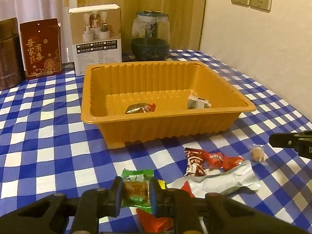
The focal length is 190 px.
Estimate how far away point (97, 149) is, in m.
0.28
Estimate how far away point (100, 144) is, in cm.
28.7
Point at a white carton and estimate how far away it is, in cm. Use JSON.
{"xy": [97, 37], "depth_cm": 44.0}
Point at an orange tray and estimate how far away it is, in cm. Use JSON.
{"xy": [193, 123], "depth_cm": 27.8}
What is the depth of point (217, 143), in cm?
29.5
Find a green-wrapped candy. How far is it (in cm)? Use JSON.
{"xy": [135, 189], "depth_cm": 13.8}
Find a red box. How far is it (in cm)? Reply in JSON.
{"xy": [43, 47], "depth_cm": 42.9}
